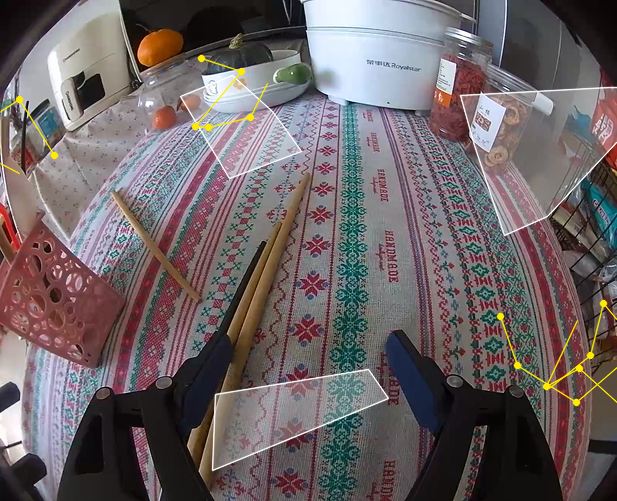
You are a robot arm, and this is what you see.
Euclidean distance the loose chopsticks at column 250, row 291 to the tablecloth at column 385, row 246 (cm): 9.1
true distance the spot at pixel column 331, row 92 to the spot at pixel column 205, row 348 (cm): 33.3
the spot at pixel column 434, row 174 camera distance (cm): 18.7
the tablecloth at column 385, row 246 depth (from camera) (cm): 15.1
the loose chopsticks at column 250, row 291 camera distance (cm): 13.8
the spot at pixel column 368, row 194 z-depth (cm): 17.7
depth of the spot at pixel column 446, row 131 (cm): 21.5
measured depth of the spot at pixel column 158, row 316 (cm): 13.5
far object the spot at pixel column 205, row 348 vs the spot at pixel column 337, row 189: spot at pixel column 337, row 189
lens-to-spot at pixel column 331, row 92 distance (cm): 25.8
